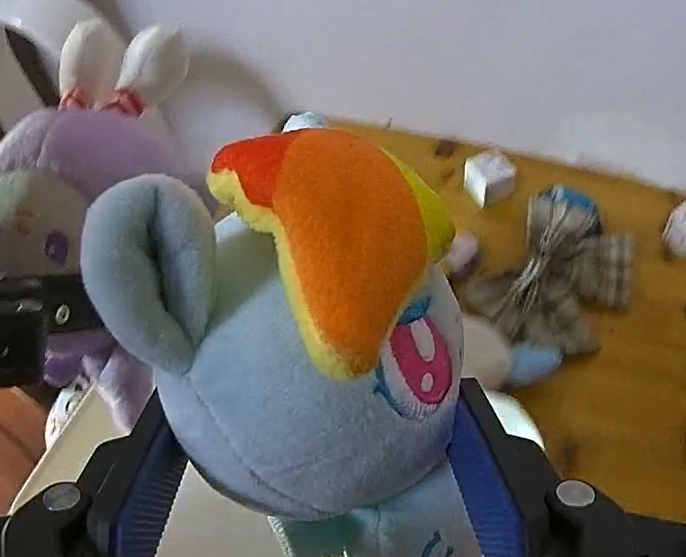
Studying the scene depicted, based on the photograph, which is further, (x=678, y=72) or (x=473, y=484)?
(x=678, y=72)

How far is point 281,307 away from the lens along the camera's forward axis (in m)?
0.090

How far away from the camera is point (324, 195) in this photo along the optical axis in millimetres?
85

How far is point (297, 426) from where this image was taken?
8.8 centimetres

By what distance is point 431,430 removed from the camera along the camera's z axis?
0.099m

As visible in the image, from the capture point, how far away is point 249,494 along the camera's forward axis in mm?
93

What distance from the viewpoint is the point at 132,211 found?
8.1cm

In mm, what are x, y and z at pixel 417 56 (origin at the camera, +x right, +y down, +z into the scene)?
(87, -246, 574)

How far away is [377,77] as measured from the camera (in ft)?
2.035

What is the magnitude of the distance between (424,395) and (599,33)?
19.54 inches

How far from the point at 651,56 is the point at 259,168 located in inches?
20.10

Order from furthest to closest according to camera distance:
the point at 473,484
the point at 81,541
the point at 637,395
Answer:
the point at 637,395 → the point at 473,484 → the point at 81,541

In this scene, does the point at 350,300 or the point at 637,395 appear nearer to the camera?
the point at 350,300

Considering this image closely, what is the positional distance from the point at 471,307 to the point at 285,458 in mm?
408

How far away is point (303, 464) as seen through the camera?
0.089 meters

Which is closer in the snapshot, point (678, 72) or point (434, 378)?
point (434, 378)

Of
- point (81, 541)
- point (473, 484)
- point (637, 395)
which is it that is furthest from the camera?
point (637, 395)

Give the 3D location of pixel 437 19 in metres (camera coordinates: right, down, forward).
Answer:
(0.104, -0.271, 0.526)

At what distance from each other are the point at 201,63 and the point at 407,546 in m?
0.746

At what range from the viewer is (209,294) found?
0.294 feet

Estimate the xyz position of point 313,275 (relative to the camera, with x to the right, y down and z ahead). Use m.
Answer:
(-0.004, 0.000, 0.082)

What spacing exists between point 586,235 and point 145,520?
1.580 feet

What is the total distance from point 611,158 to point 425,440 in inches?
21.96
